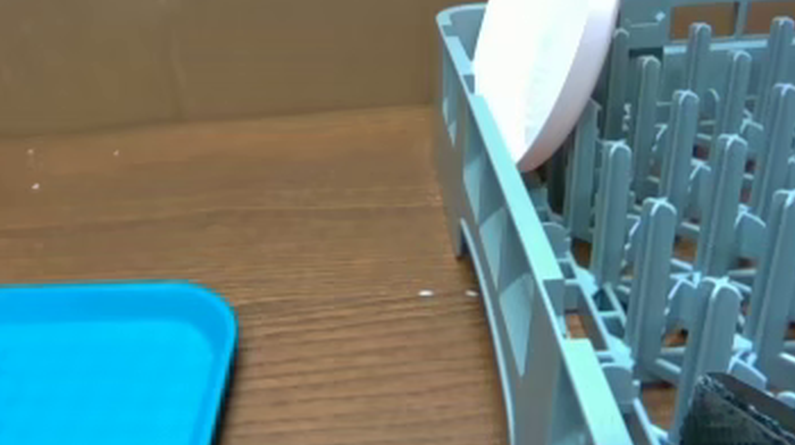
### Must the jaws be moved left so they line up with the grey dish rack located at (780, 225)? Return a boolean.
False

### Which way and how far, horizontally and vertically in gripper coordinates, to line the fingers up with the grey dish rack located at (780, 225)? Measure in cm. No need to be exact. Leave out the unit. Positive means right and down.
(17, 8)

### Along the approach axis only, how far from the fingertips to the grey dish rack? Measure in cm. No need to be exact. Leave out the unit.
17

